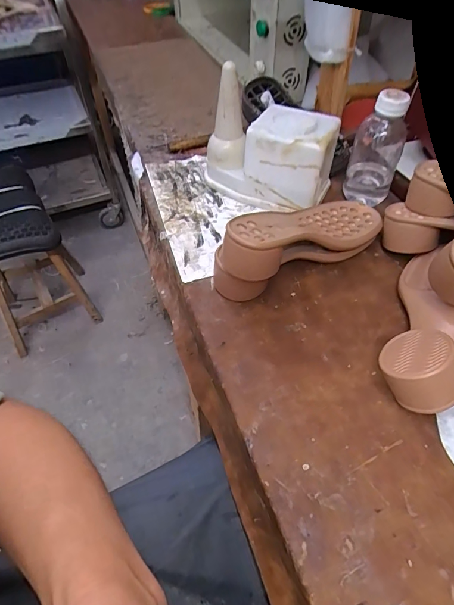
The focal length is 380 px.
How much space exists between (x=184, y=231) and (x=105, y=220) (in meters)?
1.185

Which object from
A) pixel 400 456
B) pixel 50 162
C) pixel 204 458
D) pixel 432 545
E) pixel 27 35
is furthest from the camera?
pixel 50 162

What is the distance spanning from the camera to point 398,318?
1.513ft

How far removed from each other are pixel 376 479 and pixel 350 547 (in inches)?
2.48

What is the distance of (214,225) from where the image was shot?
0.579 m

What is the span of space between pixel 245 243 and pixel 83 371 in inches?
38.74

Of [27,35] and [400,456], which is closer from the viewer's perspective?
[400,456]

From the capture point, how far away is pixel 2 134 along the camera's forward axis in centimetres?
126.7

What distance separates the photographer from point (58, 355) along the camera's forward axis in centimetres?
126.2

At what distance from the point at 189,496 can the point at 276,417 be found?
0.491 feet

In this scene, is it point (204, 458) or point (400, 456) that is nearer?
point (400, 456)

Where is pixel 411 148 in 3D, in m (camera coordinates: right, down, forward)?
(0.332, -0.277, 0.688)

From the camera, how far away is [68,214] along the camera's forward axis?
1.606m

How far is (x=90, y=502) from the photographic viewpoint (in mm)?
222

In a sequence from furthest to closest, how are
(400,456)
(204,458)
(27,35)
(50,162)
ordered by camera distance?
(50,162)
(27,35)
(204,458)
(400,456)

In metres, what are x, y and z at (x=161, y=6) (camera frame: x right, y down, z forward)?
(-0.209, -0.940, 1.214)

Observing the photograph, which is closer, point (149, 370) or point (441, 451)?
point (441, 451)

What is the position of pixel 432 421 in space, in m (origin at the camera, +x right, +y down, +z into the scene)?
(0.206, 0.119, 0.382)

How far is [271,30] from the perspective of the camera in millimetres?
712

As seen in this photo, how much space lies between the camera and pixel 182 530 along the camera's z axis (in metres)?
0.420

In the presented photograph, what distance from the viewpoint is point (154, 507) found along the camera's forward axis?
43.2cm

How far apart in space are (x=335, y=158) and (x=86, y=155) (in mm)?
1344

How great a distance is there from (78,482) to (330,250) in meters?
0.400
